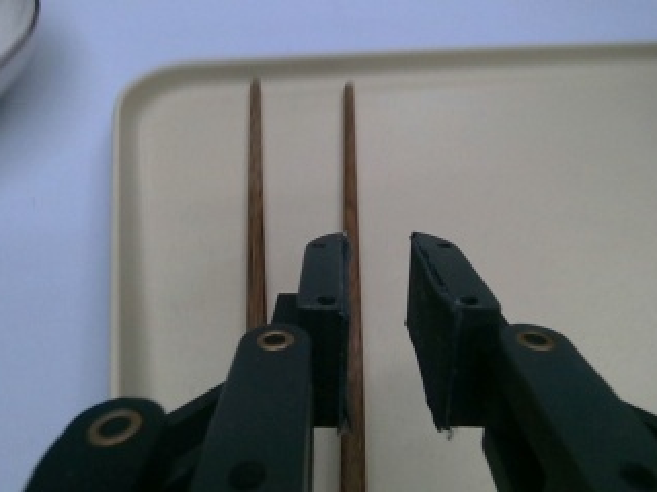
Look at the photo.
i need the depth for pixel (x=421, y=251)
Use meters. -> 0.086
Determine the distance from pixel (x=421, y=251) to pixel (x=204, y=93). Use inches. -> 6.5
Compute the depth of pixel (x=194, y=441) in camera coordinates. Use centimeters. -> 6.7
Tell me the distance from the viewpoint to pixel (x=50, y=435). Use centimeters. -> 12.1
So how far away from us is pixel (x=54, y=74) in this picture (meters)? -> 0.214
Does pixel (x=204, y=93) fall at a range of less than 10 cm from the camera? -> No
